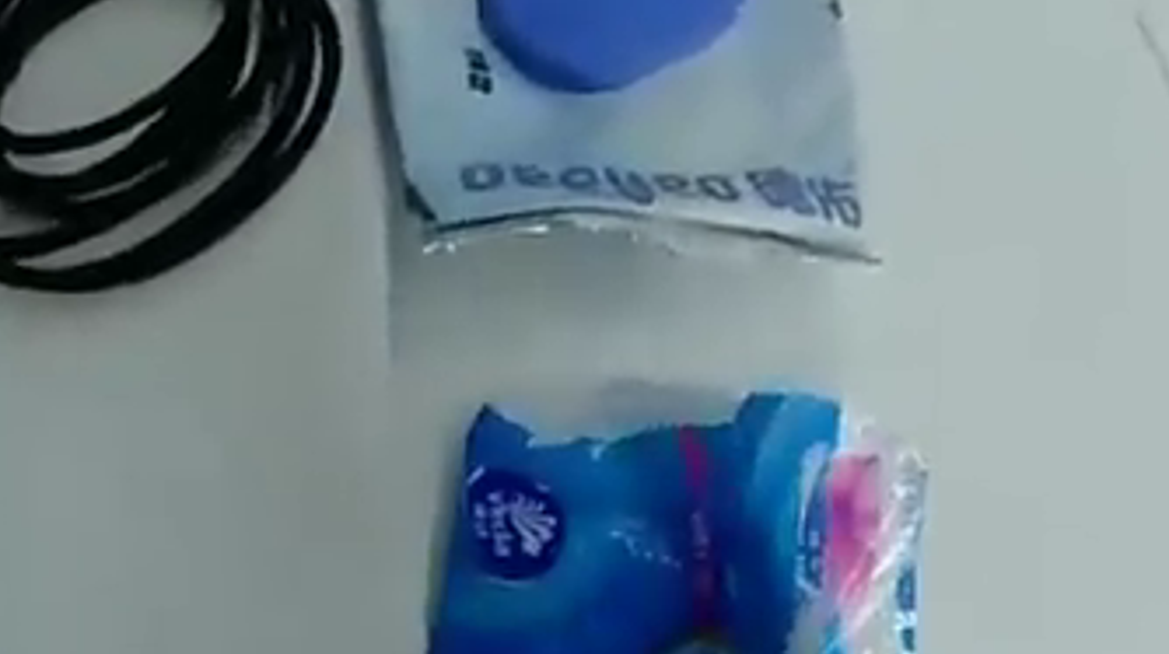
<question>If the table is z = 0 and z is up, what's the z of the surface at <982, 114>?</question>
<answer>0.0 inches</answer>
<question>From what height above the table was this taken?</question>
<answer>5.7 inches</answer>
